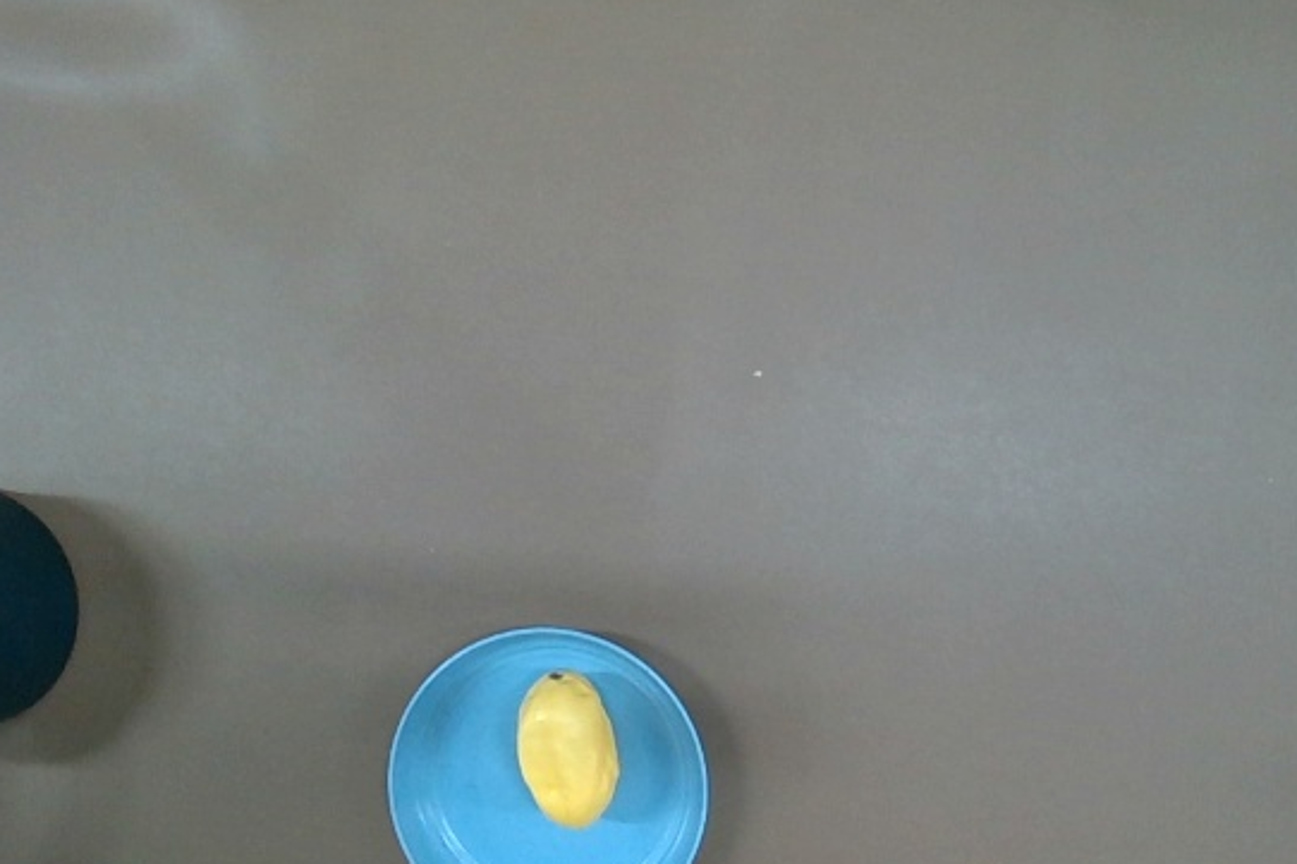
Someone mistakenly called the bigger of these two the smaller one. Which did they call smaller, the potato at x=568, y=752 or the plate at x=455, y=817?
the plate
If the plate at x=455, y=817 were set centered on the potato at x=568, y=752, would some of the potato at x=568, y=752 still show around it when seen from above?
no
